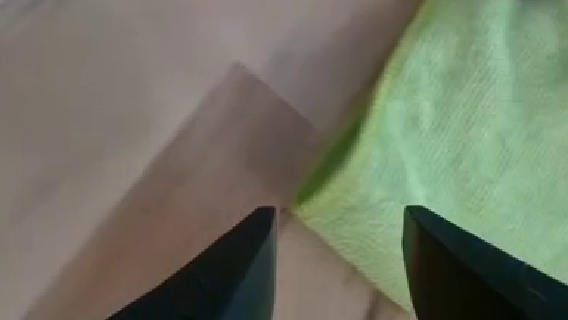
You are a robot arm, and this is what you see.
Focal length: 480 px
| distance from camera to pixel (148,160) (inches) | 4.9 |
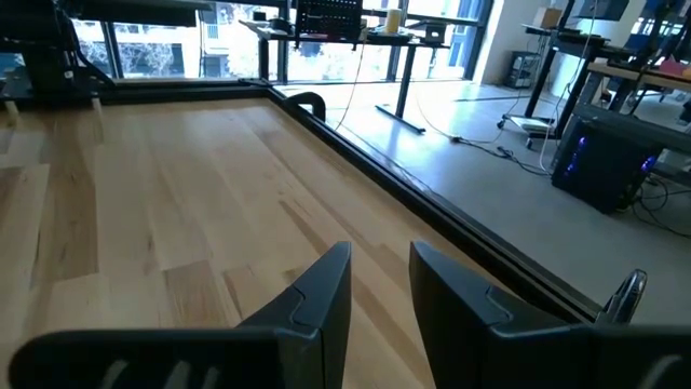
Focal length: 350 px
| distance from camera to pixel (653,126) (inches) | 87.0 |
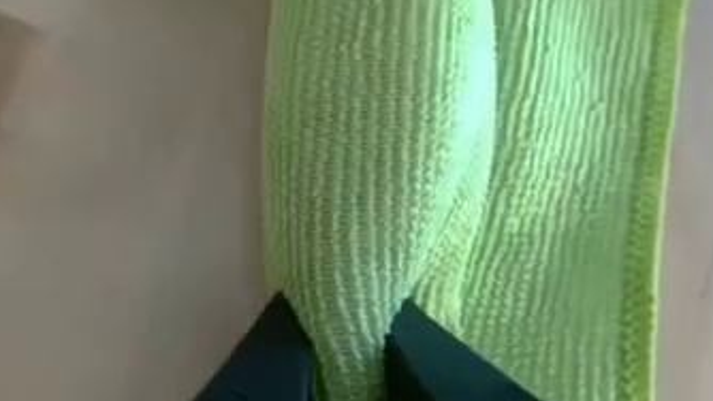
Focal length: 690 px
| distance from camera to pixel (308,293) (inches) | 3.7 |
